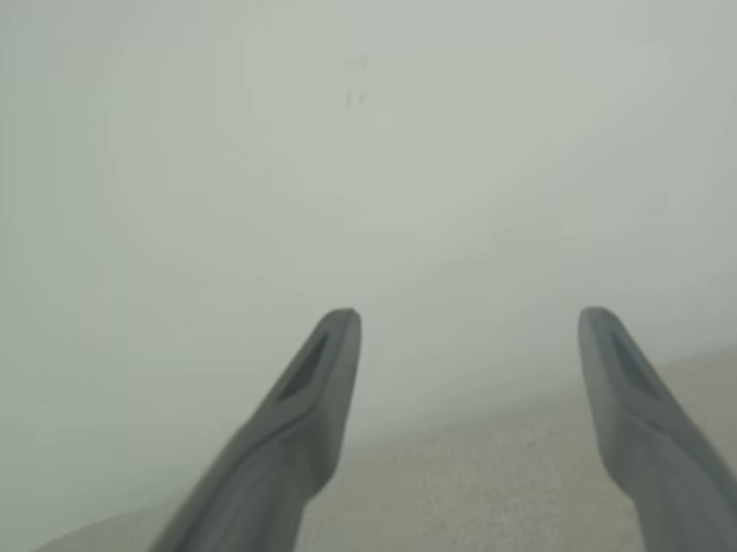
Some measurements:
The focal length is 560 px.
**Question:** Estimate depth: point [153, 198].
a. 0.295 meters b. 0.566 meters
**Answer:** b.

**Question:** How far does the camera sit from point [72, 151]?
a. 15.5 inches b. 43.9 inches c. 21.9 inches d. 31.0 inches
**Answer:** c.

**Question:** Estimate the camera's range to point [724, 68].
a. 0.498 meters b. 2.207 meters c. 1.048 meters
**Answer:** a.

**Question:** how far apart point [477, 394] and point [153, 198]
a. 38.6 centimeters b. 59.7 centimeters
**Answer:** a.

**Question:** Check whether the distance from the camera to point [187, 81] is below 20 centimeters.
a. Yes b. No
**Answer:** b.

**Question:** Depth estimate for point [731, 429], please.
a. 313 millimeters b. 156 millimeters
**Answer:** a.

